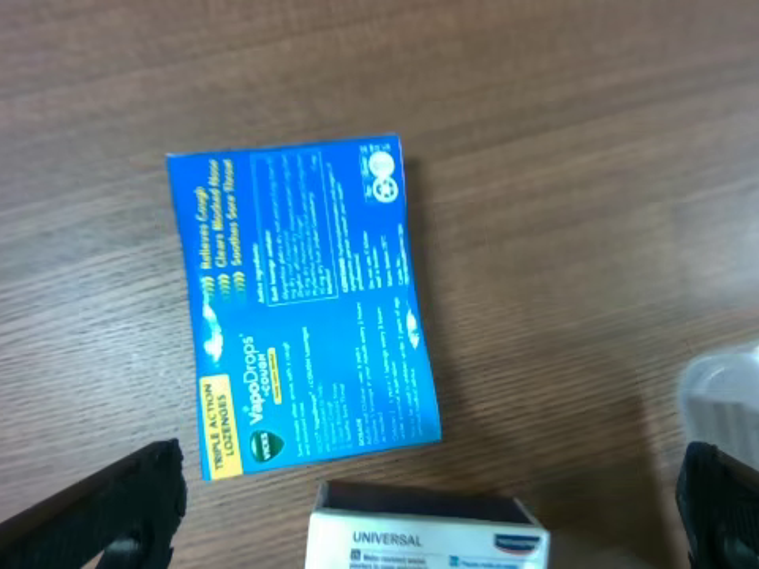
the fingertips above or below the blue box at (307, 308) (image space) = below
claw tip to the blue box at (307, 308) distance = 4 inches
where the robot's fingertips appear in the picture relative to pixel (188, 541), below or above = above
